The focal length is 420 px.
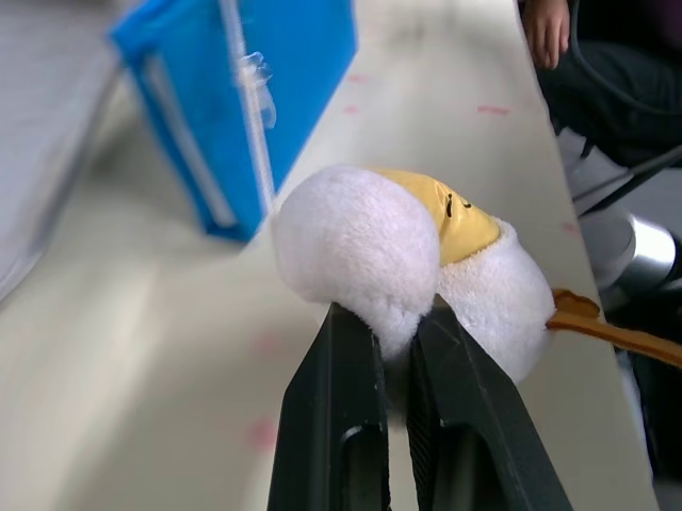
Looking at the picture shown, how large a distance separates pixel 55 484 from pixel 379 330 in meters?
0.108

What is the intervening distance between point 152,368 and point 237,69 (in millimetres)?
102

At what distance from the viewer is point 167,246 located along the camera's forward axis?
0.164 meters

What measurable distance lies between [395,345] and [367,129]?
0.581ft

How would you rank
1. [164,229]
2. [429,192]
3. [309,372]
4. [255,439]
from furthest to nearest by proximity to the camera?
[164,229] > [255,439] > [429,192] > [309,372]

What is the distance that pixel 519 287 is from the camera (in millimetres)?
100

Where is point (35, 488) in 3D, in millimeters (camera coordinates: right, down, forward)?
(-84, 63, 113)

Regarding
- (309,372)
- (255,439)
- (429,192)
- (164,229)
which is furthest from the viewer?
(164,229)

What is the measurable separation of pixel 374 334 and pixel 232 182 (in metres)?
0.097

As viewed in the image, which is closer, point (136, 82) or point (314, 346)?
point (314, 346)

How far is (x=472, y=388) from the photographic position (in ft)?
0.209

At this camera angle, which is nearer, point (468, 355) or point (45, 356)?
point (468, 355)

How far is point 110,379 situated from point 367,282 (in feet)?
0.345

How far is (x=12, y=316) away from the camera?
0.452 ft

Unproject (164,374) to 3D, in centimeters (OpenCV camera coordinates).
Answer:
(-5.9, 3.9, 13.6)

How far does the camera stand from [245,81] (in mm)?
138

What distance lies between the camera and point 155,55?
0.108 meters

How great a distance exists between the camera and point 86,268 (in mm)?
156

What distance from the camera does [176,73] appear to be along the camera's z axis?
4.55 inches

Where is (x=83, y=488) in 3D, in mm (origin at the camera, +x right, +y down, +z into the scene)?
(-72, 64, 114)

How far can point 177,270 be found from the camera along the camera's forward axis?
0.158 m

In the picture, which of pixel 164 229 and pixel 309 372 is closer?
pixel 309 372
